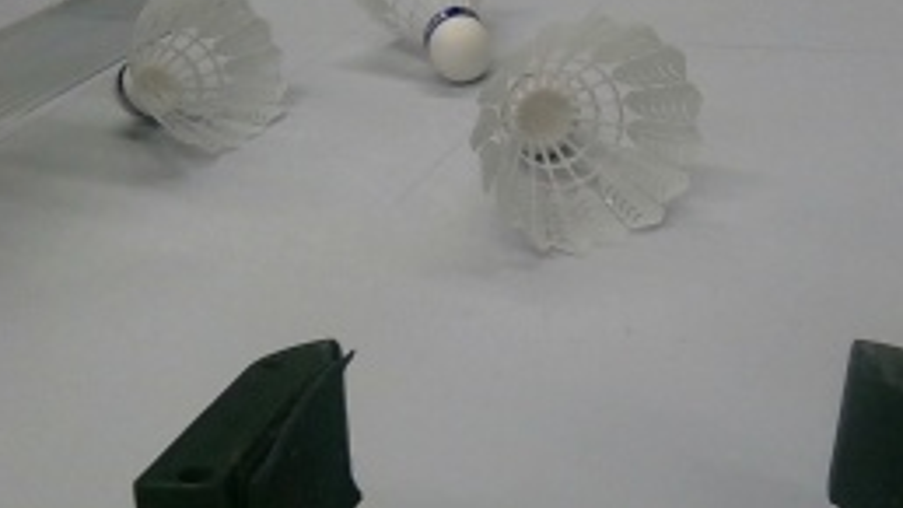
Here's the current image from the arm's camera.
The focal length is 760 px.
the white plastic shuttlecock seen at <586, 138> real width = 2.5 inches
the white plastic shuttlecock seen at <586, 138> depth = 8.7 inches
